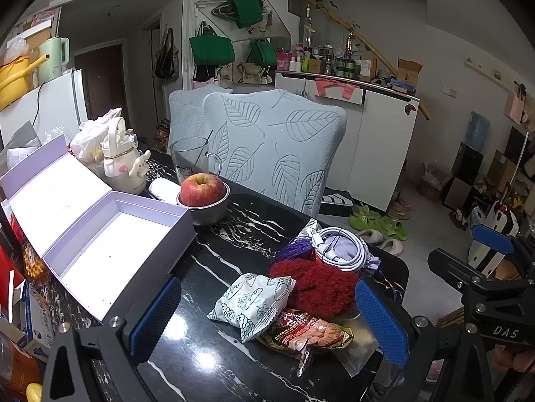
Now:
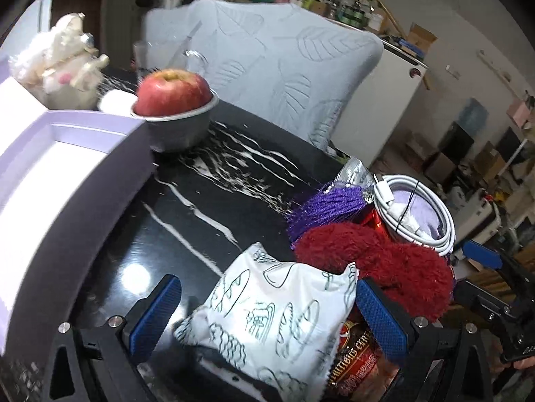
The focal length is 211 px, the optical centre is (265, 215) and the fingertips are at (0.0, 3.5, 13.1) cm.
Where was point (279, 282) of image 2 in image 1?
[251, 284]
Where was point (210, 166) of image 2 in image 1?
[229, 233]
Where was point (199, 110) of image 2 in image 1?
[219, 201]
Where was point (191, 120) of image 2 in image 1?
[215, 207]
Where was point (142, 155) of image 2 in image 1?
[188, 228]
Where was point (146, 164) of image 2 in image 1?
[191, 233]
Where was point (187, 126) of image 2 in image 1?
[212, 211]
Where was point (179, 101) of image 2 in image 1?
[206, 198]
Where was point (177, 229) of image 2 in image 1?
[211, 268]
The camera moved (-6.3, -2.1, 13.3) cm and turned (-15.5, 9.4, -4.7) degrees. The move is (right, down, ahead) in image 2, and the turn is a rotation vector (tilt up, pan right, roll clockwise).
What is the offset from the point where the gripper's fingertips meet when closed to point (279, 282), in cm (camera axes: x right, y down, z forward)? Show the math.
Same point in image 1: (251, 284)
Lens distortion: small
With the camera's turn undone = (251, 284) rotated by (15.5, -9.4, 4.7) degrees = (214, 223)
Disparity in x = 214 - 279 = -65 px
Pixels from centre = 214 - 265 = -51 px
Depth = (focal length · move right - pixels from centre · move ahead) / disparity = (211 · (-6.3) - (-51) · 13.3) / (-65) = (-1329.3 - (-678.3)) / (-65) = -651 / (-65) = 10.0 cm
Right of the camera = (x - centre x) · depth / focal length = (279 - 265) · 10.0 / 211 = 0.7 cm
Down from the camera = (y - centre y) · depth / focal length = (282 - 215) · 10.0 / 211 = 3.2 cm
From the fingertips = (right, down, depth) - fingertips = (0.7, 3.2, 10.0) - (0.0, 3.5, 13.1) = (0.7, -0.3, -3.1) cm
Would the fingertips close on that exact spot? maybe
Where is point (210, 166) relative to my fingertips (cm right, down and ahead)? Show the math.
Same point in image 1: (229, 233)
Lens distortion: small
With the camera's turn undone = (229, 233) rotated by (15.5, -9.4, 4.7) degrees = (192, 170)
Disparity in x = 192 - 210 = -18 px
Pixels from centre = 192 - 265 = -73 px
Depth = (focal length · move right - pixels from centre · move ahead) / disparity = (211 · (-6.3) - (-73) · 13.3) / (-18) = (-1329.3 - (-970.9)) / (-18) = -358.4 / (-18) = 19.9 cm
Right of the camera ≈ -5.4 cm
Down from the camera ≈ -4.8 cm
From the fingertips = (right, down, depth) - fingertips = (-5.4, -4.8, 19.9) - (0.0, 3.5, 13.1) = (-5.4, -8.3, 6.8) cm
Would the fingertips close on that exact spot? no
